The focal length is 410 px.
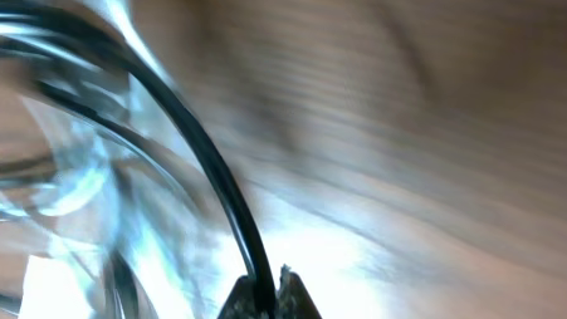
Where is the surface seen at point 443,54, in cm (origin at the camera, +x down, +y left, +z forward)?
(-3.5, -5.3, 14.1)

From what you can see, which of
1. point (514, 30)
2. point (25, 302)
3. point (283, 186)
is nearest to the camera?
point (514, 30)

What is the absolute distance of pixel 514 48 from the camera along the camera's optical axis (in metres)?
0.136

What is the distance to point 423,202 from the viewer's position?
151 millimetres

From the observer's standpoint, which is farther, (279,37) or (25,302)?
(25,302)

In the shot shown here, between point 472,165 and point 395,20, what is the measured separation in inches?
2.22

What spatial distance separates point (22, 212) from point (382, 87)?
18.0 centimetres

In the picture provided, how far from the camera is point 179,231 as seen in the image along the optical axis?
0.176m

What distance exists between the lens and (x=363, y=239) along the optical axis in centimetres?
15.8

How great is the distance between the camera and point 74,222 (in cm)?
18.8

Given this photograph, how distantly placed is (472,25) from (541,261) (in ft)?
0.276

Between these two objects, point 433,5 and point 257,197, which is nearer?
point 433,5

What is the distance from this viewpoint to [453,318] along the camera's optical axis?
15.5cm

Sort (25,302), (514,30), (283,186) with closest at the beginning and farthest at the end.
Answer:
(514,30), (283,186), (25,302)

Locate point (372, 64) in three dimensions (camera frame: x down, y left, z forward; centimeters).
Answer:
(-3.3, -3.1, 14.7)

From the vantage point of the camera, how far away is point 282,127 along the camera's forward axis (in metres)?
0.158

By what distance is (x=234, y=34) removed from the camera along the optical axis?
0.156 meters

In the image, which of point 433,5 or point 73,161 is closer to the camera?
point 433,5

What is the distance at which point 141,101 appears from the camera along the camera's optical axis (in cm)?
16.8

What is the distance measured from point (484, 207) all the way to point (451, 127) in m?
0.031

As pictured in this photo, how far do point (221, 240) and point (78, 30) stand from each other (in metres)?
0.109

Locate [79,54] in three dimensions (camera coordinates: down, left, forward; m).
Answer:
(-0.045, 0.088, 0.171)

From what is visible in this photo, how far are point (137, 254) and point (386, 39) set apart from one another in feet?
0.457
